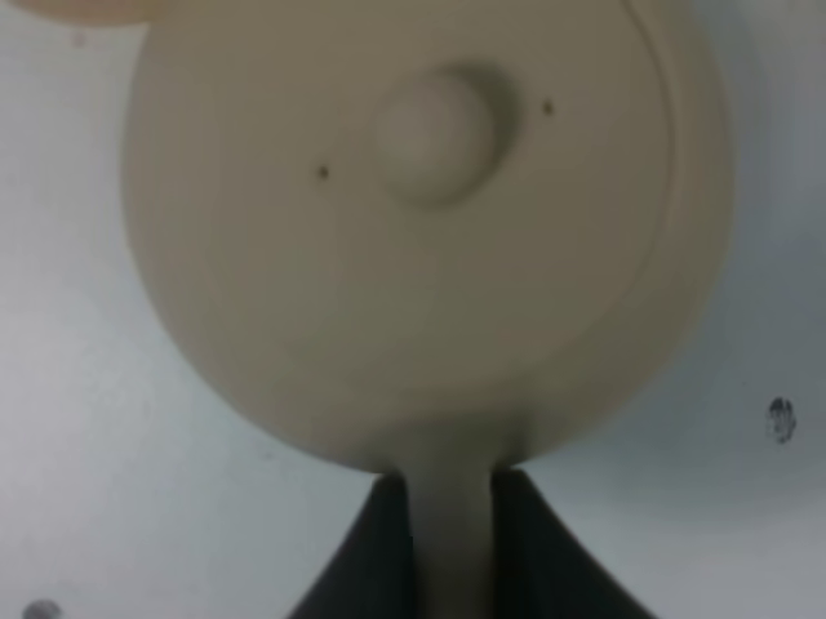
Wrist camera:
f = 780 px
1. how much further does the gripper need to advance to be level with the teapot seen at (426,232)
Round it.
4 centimeters
